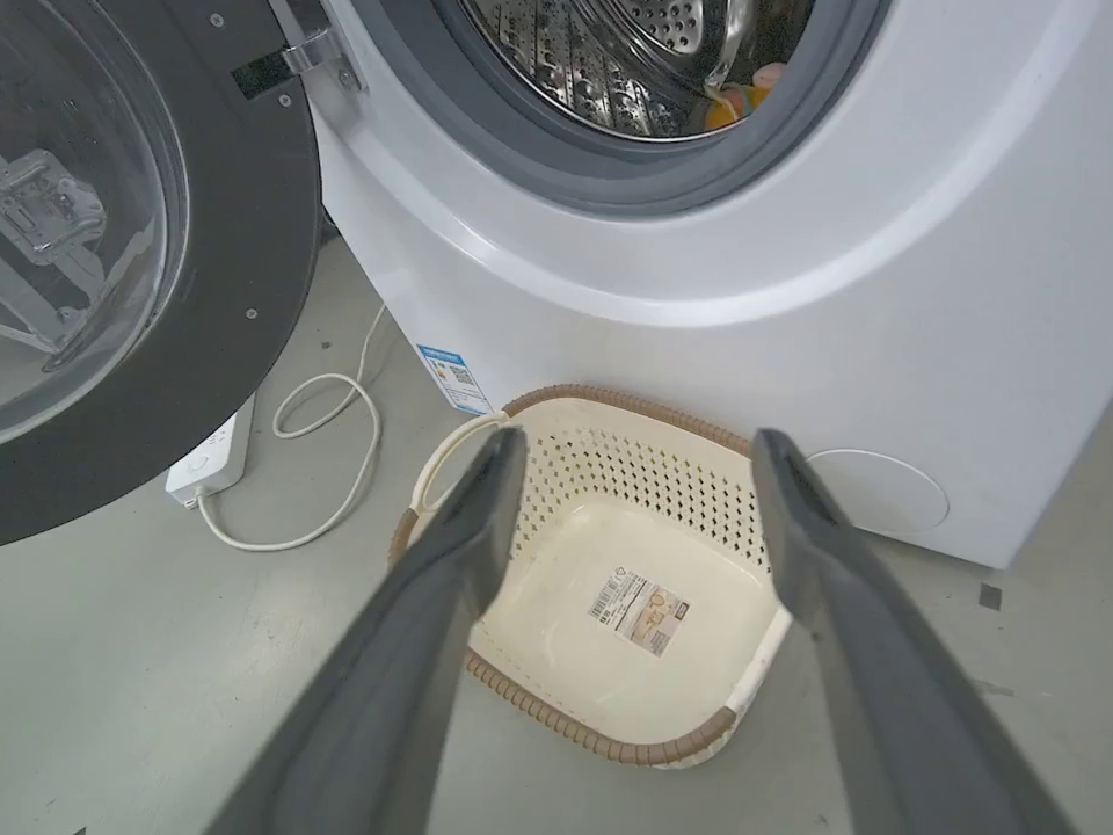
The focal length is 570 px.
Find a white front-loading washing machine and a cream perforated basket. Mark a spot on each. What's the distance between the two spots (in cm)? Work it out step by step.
White front-loading washing machine: at (843, 247), depth ~ 32.6 cm
Cream perforated basket: at (627, 636), depth ~ 50.7 cm
Gap across the image ~ 32.0 cm
Depth gap = 50.7 - 32.6 = 18.1 cm
Distance = sqrt(gap across the image**2 + depth gap**2) = sqrt(32.0**2 + 18.1**2) = 36.8 cm
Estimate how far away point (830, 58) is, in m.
0.264
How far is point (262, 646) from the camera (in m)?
0.591
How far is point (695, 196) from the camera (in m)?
0.354
